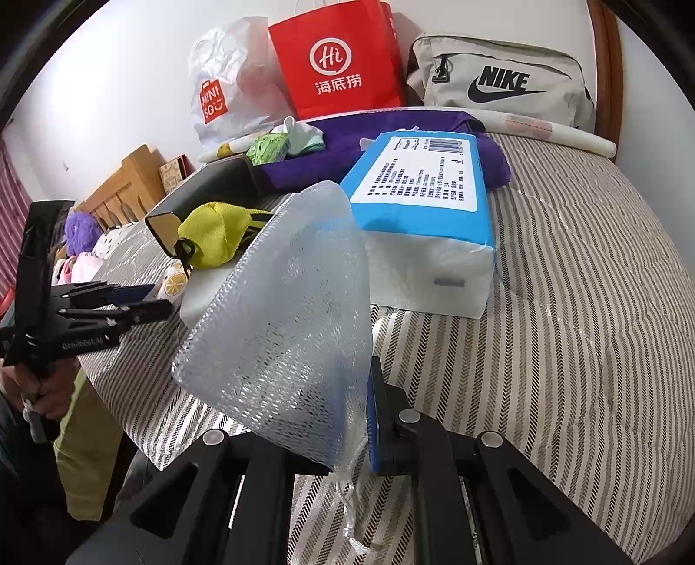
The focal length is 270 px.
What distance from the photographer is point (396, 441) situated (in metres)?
0.07

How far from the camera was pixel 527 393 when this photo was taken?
0.354 ft

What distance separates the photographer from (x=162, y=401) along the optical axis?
0.14 meters

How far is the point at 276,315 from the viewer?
2.65 inches

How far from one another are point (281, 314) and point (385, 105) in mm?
517

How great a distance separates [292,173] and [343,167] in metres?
0.06

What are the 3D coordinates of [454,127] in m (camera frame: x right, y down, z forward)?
(0.139, -0.233, 0.298)

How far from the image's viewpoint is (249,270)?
0.207 feet

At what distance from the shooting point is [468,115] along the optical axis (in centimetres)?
30.1

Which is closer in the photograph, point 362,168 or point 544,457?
point 544,457

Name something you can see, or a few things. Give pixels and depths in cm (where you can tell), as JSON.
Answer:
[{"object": "white shopping bag", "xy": [226, 82], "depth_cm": 37.6}, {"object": "clear mesh bag", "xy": [282, 313]}, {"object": "blue tissue pack", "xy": [425, 187], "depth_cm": 12.9}, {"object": "purple towel", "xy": [330, 152]}, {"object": "red paper bag", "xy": [339, 61]}]

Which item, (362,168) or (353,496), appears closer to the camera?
(353,496)

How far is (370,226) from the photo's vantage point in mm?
116

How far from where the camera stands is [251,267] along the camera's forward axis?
0.06 metres

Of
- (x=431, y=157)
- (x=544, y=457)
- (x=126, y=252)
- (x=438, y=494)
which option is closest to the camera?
(x=438, y=494)

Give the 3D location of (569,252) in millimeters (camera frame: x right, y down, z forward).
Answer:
(169, -34, 157)

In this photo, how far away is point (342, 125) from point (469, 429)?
1.476 feet

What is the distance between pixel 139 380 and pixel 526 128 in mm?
580
